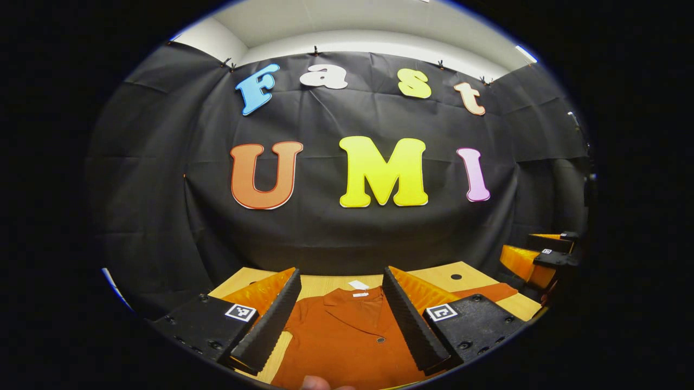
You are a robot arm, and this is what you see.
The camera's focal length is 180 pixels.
### closest to cam between the point at <356, 309> and the point at <296, 142>?
point at <356, 309>

### I need the actual distance from the point at <356, 309> to the point at <476, 220>, not the on-screen one. Use centimeters. Just the number.
69.0

### what depth is the point at <309, 147> at
Use centimeters. Just the number.
62.7

### So how far away from us is the point at <476, 220> in this picture (centimeters)? Just the number.
65.2

### From this vantage point, how far off is the point at <458, 237> (centimeters)? Just the number.
65.7

